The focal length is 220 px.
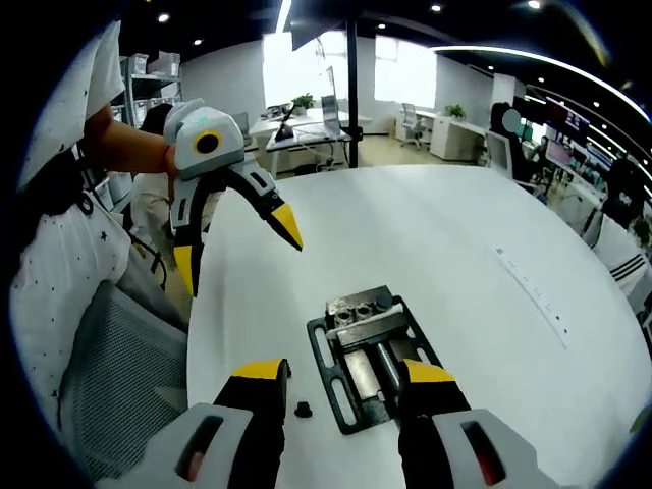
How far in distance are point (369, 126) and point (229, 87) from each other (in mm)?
2572

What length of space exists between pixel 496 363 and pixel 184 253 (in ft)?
1.283

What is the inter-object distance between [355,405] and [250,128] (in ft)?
12.415

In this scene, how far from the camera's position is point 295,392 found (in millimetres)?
209

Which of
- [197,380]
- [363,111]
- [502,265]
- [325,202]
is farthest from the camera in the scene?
[363,111]

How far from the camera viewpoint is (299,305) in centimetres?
30.1

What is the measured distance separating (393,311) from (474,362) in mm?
138

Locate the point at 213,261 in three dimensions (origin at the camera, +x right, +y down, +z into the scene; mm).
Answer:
(-236, 9, 374)

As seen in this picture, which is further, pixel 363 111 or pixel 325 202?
pixel 363 111

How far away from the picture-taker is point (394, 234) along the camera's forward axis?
410 mm

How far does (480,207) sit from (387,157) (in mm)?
2590

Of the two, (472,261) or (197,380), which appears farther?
(472,261)

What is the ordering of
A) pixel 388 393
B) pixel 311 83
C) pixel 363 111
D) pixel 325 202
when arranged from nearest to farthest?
pixel 388 393, pixel 325 202, pixel 311 83, pixel 363 111

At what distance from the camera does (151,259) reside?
51.17 inches

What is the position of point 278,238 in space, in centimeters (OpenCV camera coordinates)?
(-11.1, -3.5, 41.5)

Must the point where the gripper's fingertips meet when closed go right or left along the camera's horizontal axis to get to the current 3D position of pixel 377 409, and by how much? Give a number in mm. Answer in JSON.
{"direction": "right", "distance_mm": 38}

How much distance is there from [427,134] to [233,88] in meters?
3.289

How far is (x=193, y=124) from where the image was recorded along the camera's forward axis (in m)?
0.143

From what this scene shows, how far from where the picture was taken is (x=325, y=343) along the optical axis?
25.5 cm

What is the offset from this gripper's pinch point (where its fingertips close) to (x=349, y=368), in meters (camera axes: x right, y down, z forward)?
(0.012, 0.056, 0.081)

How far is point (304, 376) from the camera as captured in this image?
0.224m

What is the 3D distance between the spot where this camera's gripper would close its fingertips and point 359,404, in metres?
0.110

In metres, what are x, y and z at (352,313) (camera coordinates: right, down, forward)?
(0.020, 0.063, 0.235)

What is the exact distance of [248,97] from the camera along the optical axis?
8.483 feet

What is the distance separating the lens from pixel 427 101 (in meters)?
3.088

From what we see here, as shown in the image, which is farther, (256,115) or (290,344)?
(256,115)

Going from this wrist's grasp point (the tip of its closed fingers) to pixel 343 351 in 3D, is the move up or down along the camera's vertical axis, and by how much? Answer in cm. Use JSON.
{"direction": "down", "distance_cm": 4.0}
